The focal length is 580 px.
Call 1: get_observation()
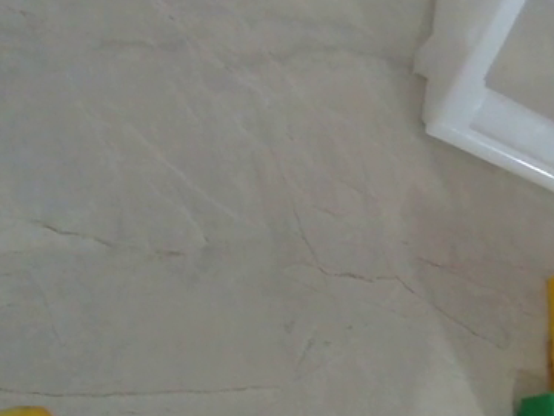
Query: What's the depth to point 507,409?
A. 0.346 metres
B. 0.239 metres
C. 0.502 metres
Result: B
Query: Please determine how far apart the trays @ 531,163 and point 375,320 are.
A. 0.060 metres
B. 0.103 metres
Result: B
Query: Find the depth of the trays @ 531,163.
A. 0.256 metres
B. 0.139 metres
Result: A
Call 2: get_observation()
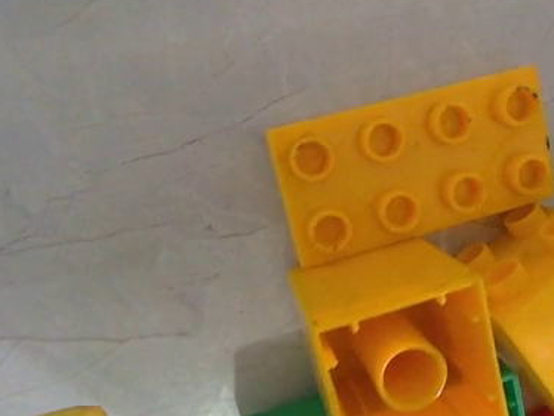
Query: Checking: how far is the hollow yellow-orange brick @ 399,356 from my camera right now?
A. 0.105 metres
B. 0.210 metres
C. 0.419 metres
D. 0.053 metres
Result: A
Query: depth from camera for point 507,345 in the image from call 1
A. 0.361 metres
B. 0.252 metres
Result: B
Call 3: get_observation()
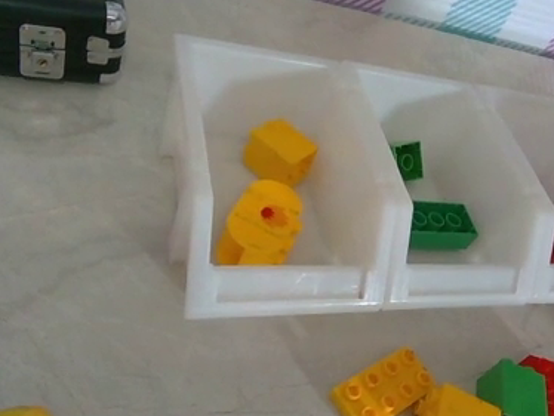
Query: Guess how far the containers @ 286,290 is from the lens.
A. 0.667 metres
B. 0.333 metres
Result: B
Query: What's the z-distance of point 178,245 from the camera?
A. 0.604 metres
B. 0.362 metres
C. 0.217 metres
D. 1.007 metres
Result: B
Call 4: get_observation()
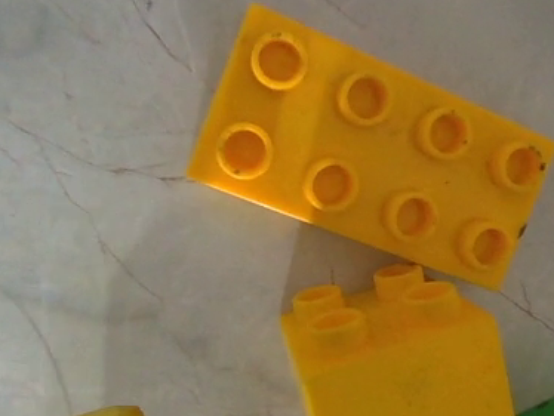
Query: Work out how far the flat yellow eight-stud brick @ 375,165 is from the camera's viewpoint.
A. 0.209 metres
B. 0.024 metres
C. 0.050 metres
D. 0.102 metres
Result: D
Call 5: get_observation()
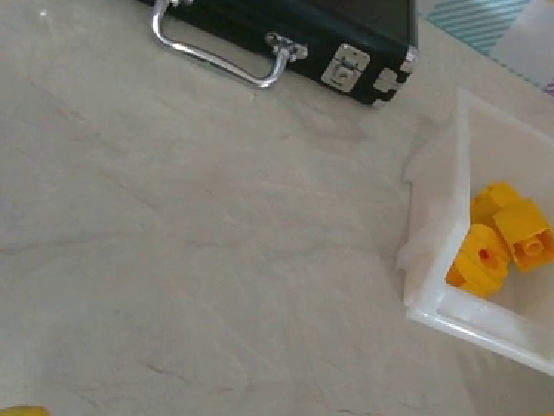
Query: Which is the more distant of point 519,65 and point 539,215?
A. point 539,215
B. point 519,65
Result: B
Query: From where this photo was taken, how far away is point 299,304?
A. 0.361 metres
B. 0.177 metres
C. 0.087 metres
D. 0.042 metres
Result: A
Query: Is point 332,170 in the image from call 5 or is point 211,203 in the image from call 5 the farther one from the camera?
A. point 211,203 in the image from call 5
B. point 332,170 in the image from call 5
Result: B
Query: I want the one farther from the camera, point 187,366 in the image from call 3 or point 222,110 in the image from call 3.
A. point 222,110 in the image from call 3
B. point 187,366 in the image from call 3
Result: A
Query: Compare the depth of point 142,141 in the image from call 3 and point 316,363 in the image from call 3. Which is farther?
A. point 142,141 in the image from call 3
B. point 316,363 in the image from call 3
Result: A
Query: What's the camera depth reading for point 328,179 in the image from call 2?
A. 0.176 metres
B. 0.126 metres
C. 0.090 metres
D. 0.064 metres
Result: B
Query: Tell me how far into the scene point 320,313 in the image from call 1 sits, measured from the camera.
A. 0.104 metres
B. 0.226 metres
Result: B
